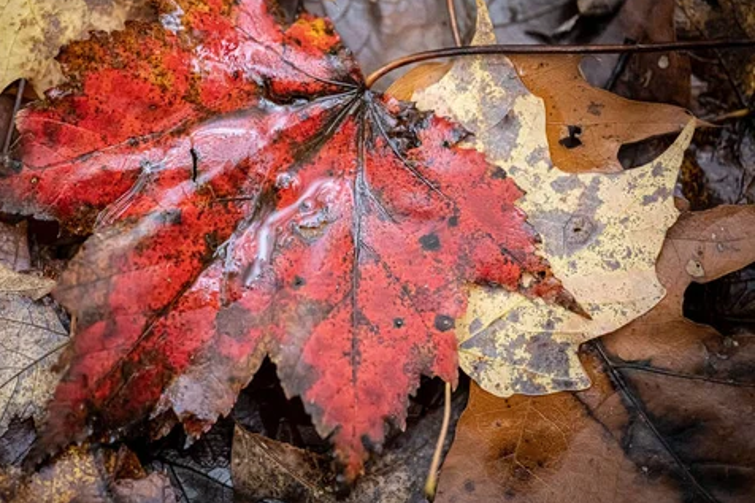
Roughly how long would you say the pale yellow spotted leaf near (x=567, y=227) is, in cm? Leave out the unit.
6.5

